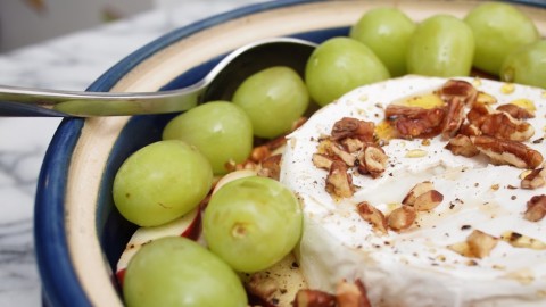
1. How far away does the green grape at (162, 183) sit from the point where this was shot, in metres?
Depth: 0.227 m.
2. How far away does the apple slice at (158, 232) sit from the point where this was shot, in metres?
Depth: 0.235 m.
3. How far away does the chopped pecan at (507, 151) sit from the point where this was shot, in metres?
Depth: 0.231 m.
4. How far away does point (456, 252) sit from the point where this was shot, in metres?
Depth: 0.209 m.
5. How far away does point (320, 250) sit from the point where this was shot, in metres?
Depth: 0.217 m.
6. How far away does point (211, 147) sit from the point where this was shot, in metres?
Depth: 0.252 m.
